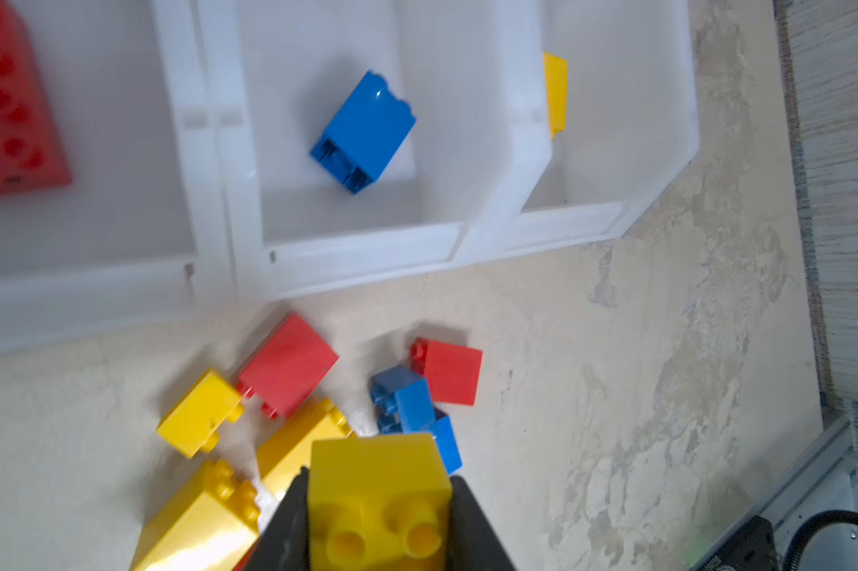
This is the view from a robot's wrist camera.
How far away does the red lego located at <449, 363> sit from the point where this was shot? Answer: ~21.7 centimetres
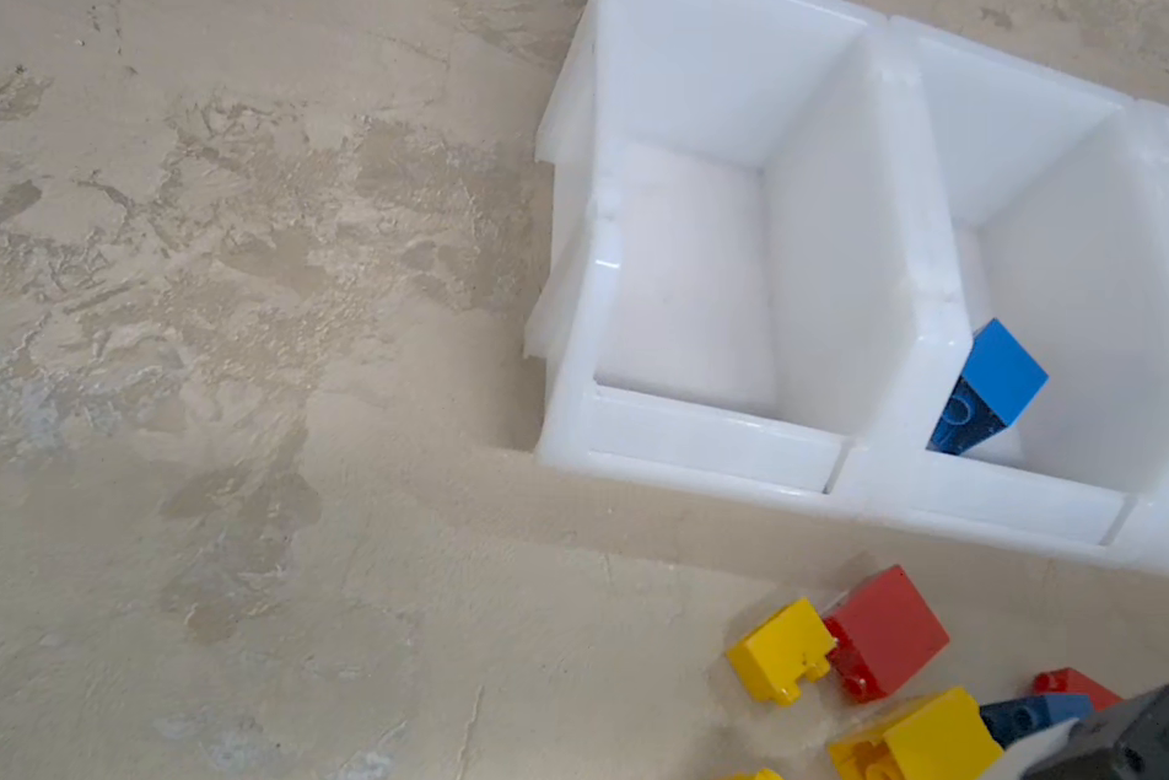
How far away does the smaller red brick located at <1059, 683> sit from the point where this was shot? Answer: ~31.4 centimetres
